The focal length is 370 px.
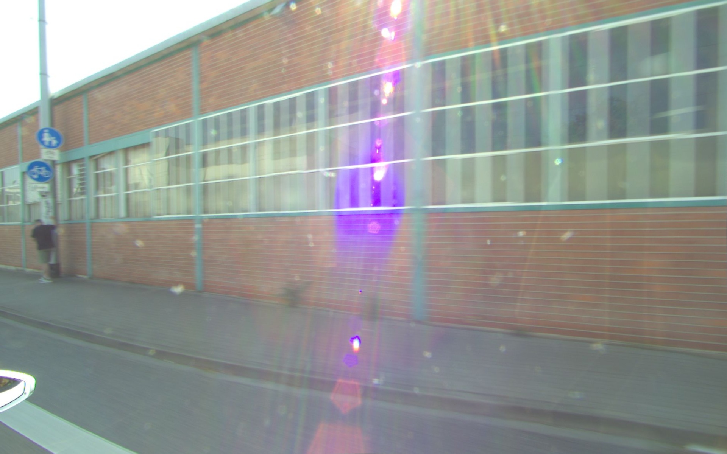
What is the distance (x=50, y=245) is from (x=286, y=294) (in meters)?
8.24

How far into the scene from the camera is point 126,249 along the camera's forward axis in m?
9.47

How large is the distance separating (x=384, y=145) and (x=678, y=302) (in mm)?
4425

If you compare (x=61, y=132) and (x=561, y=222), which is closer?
(x=561, y=222)

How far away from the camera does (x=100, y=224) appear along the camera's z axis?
1015 centimetres

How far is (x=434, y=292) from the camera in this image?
5124mm

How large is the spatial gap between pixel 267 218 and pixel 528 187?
4369mm

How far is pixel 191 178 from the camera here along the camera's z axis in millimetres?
9192

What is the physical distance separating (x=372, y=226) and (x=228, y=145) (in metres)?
3.59

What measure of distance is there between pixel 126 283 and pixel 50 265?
2.80 metres

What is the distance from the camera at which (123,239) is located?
9547mm

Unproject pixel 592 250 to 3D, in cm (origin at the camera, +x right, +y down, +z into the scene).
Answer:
(266, 18, 432)

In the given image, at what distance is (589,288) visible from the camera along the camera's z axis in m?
4.35

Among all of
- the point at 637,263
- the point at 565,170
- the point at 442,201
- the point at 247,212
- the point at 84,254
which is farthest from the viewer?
the point at 84,254

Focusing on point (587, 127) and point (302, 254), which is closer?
point (587, 127)

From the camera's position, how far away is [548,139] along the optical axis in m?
4.97

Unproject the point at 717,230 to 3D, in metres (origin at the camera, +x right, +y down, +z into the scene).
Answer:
(3.67, -0.03, 3.86)

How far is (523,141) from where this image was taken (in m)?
5.11

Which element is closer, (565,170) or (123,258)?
(565,170)

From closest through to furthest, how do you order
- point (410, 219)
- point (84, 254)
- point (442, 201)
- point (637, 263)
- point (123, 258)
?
point (637, 263) → point (410, 219) → point (442, 201) → point (123, 258) → point (84, 254)

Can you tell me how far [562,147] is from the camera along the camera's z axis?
14.6ft

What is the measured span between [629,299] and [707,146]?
1746mm

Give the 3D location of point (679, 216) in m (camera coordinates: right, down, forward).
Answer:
(3.39, -0.18, 4.00)
